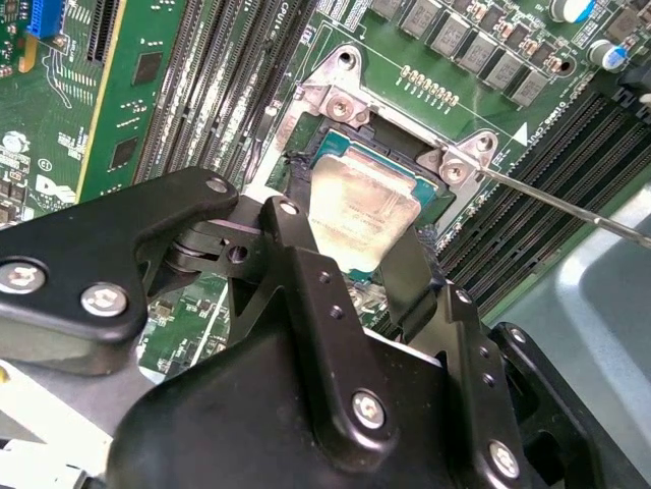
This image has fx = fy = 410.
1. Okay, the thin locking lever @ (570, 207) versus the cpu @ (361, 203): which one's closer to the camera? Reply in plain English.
When the thin locking lever @ (570, 207) and the cpu @ (361, 203) are compared by distance to the camera, the closer is the thin locking lever.
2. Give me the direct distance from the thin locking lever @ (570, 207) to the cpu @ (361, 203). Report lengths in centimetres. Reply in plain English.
The thin locking lever @ (570, 207) and the cpu @ (361, 203) sit about 6.6 centimetres from each other.
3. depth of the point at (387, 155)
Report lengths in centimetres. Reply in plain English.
The camera sees the point at (387, 155) at a depth of 14.1 centimetres.
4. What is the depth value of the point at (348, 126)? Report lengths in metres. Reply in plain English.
From the viewpoint of this photo, the point at (348, 126) is 0.136 metres away.
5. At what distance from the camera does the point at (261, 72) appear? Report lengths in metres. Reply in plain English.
The z-distance from the camera to the point at (261, 72) is 0.129 metres.
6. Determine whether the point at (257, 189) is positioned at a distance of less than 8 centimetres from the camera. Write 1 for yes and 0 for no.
0
